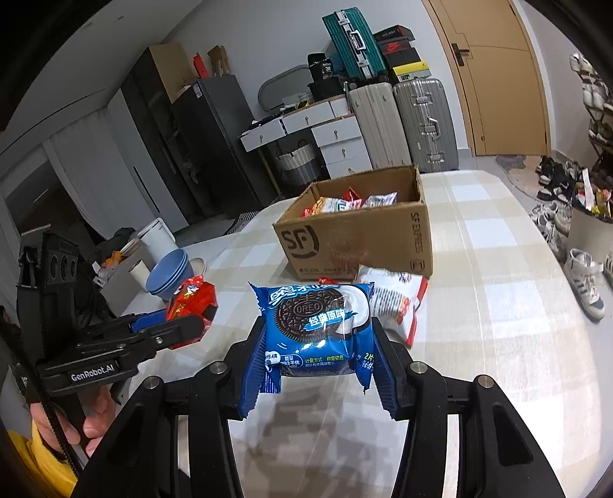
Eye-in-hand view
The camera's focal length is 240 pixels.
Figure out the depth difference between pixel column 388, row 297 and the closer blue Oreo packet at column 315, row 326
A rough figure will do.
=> 12 cm
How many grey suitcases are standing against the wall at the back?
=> Two
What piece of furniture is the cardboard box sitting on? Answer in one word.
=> Table
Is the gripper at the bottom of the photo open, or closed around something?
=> Closed around a packet
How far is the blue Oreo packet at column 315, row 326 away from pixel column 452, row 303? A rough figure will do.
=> 20 cm
